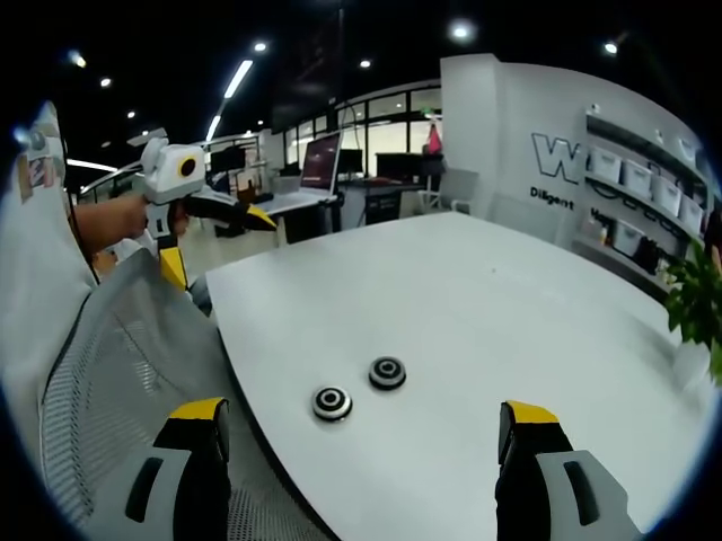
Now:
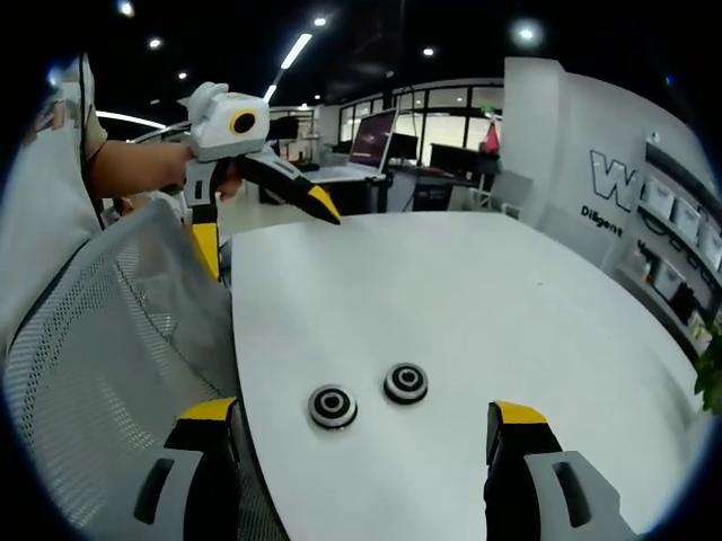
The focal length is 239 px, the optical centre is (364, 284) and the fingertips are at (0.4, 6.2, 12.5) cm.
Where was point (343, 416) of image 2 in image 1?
[341, 408]
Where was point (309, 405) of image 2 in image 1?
[311, 403]
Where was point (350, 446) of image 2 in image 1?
[351, 433]
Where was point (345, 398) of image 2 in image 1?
[341, 393]
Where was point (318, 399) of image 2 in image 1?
[319, 397]
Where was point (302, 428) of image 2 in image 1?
[308, 423]
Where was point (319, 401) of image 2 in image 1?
[320, 399]
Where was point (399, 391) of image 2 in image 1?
[383, 380]
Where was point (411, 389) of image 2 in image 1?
[392, 376]
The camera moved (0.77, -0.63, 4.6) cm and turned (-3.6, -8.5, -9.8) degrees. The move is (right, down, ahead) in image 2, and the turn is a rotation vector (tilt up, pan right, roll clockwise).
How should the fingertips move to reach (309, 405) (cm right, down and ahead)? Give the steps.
In image 1: (311, 403)
Lens distortion: significant, but it mostly cancels in the depth
Corrected for the turn = (311, 403) rotated by (3.6, 8.5, 9.8) degrees = (331, 375)
Disparity in y = 375 - 405 = -30 px
Pixels from centre = 375 - 284 = 91 px
Depth = (focal length × move down - pixels from centre × move ahead) / disparity = (239 × (-0.63) - 91 × 4.6) / (-30) = (-150.57 - 418.6) / (-30) = -569.17 / (-30) = 19.0 cm
Right of the camera ≈ -4.9 cm
Down from the camera ≈ 10.8 cm
From the fingertips = (right, down, depth) - fingertips = (-4.9, 10.8, 19.0) - (0.4, 6.2, 12.5) = (-5.3, 4.6, 6.5) cm
Between the fingers? no
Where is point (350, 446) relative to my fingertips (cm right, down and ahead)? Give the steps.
In image 1: (351, 433)
Lens distortion: too large to triangulate
Depth by eye ≈ 17.1 cm
Right of the camera ≈ -1.2 cm
Down from the camera ≈ 14.0 cm
From the fingertips = (right, down, depth) - fingertips = (-1.2, 14.0, 17.1) - (0.4, 6.2, 12.5) = (-1.6, 7.8, 4.6) cm
Between the fingers? no
